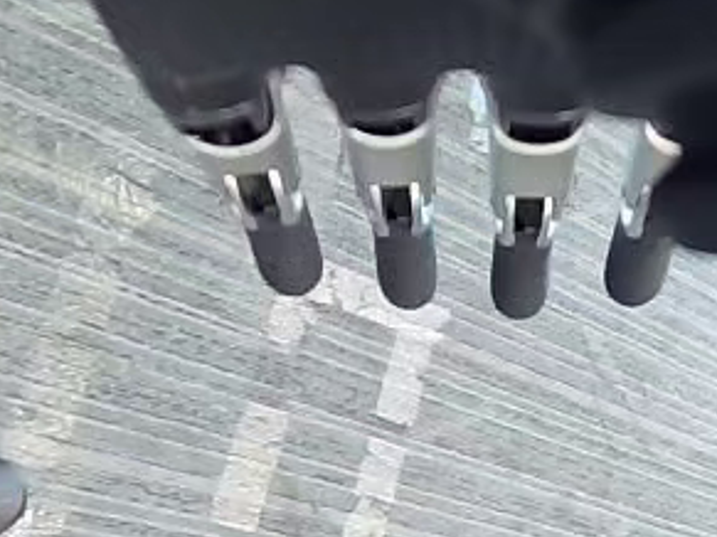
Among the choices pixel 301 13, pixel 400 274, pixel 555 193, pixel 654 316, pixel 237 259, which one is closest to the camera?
pixel 301 13

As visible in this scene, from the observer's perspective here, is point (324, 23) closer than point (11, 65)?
Yes

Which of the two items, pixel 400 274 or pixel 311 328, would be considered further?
pixel 311 328

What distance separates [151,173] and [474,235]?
12.72 inches

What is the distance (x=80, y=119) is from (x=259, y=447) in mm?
305

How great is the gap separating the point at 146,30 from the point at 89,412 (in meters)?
0.592

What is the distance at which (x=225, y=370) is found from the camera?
2.246 feet

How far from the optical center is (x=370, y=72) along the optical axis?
8.9 cm

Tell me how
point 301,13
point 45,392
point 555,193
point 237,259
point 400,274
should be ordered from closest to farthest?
point 301,13
point 555,193
point 400,274
point 45,392
point 237,259

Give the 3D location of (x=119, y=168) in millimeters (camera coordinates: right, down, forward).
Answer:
(-191, -78, 702)

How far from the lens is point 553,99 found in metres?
0.087

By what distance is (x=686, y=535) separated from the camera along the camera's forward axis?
840 mm

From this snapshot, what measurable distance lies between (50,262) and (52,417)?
0.402 feet

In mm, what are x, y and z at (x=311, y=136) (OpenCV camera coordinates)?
(-38, -124, 780)

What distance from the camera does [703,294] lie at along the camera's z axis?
3.168 ft

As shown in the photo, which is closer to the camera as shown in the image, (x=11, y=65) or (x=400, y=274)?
(x=400, y=274)

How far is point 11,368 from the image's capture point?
0.624 m

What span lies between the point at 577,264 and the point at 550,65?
0.838 meters

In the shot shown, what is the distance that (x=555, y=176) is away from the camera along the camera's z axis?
0.127 meters

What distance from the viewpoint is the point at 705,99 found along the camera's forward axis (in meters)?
0.071

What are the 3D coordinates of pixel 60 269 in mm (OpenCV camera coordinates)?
(-227, 6, 659)

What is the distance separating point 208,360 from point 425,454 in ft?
0.736

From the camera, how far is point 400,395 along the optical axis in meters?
0.743
